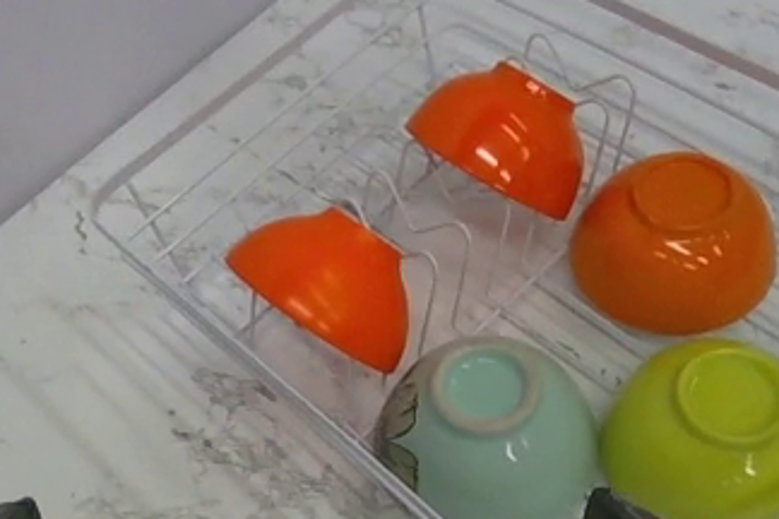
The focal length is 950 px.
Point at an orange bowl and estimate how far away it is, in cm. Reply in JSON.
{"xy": [672, 253], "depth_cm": 50.7}
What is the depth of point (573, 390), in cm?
47.9
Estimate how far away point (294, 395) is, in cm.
57.8
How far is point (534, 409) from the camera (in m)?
0.46
